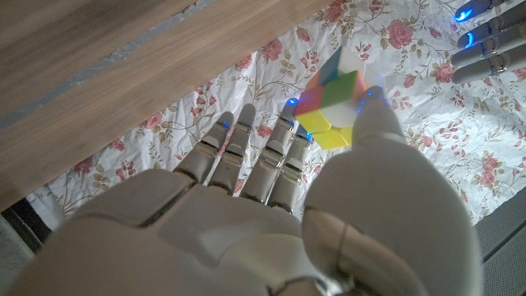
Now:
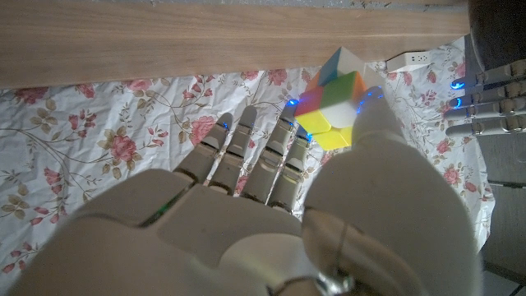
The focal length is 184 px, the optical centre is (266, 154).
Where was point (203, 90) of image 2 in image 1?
[207, 99]
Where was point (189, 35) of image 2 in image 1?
[170, 63]
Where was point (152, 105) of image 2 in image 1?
[171, 134]
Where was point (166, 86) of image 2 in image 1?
[175, 112]
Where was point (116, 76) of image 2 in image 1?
[133, 124]
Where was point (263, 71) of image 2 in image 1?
[256, 52]
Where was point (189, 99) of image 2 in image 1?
[198, 114]
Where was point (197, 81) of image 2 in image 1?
[199, 94]
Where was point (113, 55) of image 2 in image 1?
[120, 111]
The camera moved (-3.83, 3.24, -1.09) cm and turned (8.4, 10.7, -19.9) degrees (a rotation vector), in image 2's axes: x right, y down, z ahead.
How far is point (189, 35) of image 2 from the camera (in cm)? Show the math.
Match in image 1: (170, 63)
Lens distortion: small, but non-square pixels can throw off triangulation
Depth ≈ 31.9 cm
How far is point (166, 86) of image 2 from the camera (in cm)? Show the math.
Match in image 1: (175, 112)
Lens distortion: small, but non-square pixels can throw off triangulation
Depth ≈ 47.4 cm
